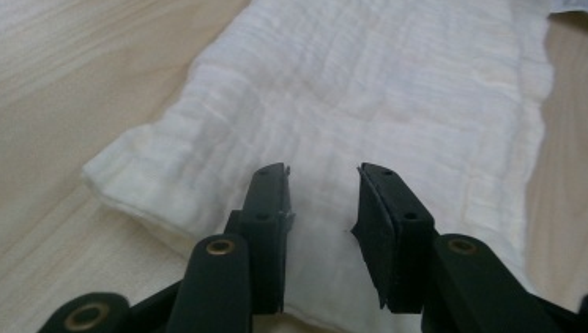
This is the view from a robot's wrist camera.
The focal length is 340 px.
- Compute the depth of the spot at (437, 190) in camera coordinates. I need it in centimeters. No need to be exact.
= 14
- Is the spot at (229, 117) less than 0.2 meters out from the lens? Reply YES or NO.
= YES
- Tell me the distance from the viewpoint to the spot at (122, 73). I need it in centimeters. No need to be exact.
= 13
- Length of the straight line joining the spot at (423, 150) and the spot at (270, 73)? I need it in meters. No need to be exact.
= 0.07
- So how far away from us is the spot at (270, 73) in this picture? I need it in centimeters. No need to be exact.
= 13
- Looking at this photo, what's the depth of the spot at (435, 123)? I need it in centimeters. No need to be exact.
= 15
